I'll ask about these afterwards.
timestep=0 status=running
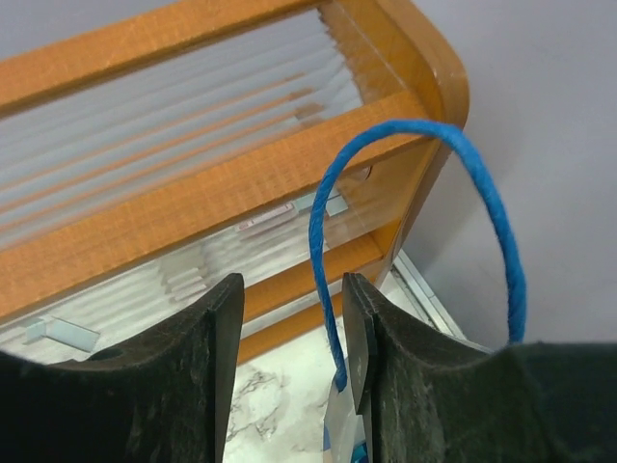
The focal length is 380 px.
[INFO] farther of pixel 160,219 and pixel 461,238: Pixel 461,238
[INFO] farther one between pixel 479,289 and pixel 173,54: Pixel 479,289
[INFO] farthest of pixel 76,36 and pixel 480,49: Pixel 480,49
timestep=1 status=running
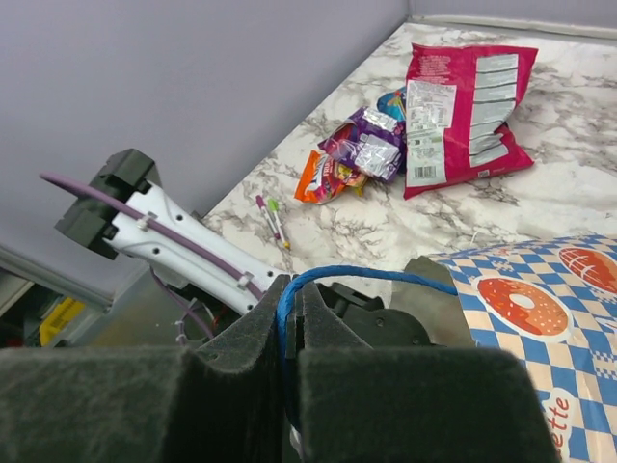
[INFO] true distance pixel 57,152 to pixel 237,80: 38cm
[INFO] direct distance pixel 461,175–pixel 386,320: 38cm
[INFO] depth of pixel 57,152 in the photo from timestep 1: 71cm
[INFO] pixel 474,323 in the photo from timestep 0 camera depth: 40cm
